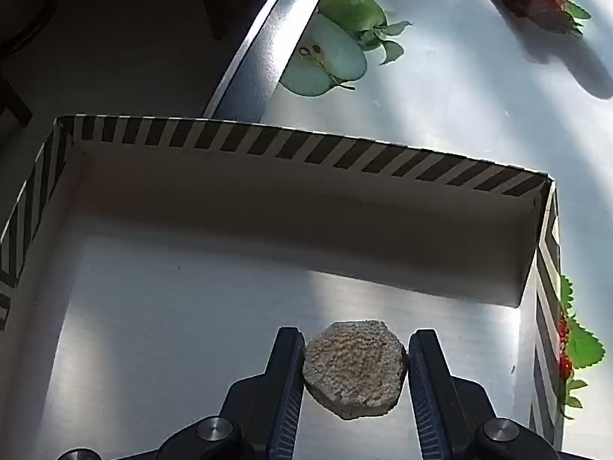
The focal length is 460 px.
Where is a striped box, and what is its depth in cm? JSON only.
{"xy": [286, 147], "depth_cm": 19.6}
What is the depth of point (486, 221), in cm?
20.1
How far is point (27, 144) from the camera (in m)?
1.110
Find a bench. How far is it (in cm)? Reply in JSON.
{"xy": [510, 120], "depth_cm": 24.8}
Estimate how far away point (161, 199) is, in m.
0.201
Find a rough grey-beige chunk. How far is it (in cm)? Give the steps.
Pixel: (357, 369)
Edge pixels: (351, 322), (359, 418)
Size in the image = √((359 - 351)² + (418 - 322)²) = 96 px
True size ≈ 2.5 cm
Distance = focal length · true size / size in the image = 460 · 2.5 / 96 = 12.0 cm
